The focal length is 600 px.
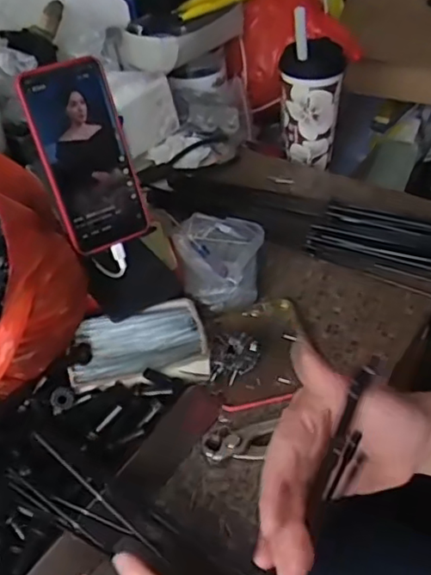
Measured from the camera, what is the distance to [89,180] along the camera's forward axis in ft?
1.797

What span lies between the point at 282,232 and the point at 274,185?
0.352ft

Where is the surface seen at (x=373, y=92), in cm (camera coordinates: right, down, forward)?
(28.1, -34.6, 106.0)

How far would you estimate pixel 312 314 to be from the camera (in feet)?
2.032

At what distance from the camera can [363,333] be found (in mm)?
592

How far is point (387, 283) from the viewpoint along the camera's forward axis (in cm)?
64.3

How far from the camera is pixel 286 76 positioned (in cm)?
79.5

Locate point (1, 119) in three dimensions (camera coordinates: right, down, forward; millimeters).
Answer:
(-263, -207, 750)

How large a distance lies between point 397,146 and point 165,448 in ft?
2.739

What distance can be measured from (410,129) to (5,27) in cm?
85.2

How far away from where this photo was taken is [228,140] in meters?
0.871

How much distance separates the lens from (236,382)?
1.834ft

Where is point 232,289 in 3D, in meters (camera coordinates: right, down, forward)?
(0.018, 0.002, 0.608)

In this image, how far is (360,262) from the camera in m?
0.666

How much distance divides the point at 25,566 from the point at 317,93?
64.5 centimetres

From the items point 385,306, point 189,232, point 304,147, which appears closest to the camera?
point 385,306

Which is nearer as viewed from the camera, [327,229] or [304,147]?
[327,229]

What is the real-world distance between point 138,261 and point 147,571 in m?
0.313

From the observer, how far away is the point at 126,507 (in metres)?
0.439

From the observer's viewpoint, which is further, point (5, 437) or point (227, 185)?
point (227, 185)

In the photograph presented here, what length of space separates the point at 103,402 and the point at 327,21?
715 millimetres

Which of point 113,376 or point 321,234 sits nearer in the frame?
point 113,376

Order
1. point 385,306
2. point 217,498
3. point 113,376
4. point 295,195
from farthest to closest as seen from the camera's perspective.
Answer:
point 295,195
point 385,306
point 113,376
point 217,498
